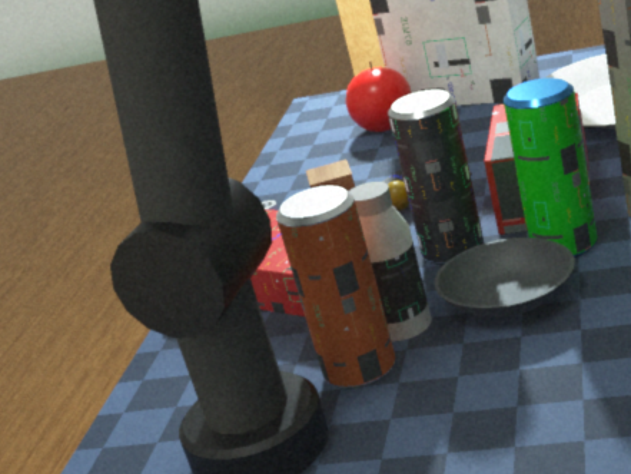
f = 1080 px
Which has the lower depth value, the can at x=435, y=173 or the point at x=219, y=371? point at x=219, y=371
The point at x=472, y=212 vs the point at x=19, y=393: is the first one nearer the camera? yep
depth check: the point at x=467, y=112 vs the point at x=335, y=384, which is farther point at x=467, y=112
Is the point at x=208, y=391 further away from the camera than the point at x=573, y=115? nope
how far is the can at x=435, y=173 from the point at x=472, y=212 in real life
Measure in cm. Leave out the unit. 5.1
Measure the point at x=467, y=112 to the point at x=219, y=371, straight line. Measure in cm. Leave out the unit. 62.5
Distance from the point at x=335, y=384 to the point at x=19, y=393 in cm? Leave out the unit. 226.6
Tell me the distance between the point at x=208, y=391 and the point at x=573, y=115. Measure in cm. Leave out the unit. 34.0
